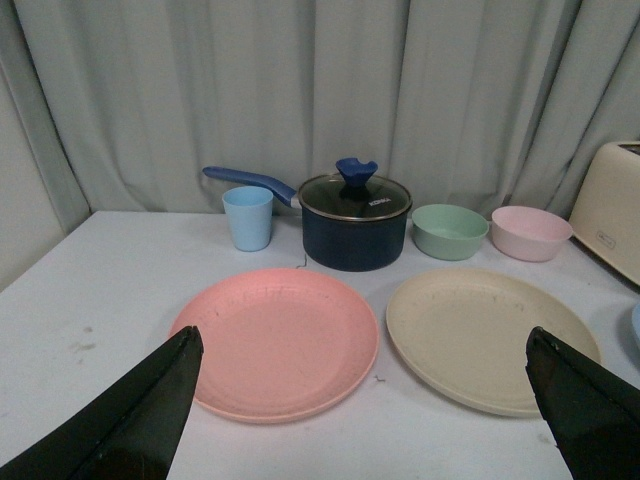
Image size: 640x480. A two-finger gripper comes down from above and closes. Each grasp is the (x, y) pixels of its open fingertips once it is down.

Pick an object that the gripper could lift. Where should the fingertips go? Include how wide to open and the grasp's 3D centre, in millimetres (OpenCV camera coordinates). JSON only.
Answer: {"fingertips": [[416, 401], [445, 359]], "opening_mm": 68, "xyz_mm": [114, 136, 405]}

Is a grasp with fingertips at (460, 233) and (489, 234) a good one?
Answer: Yes

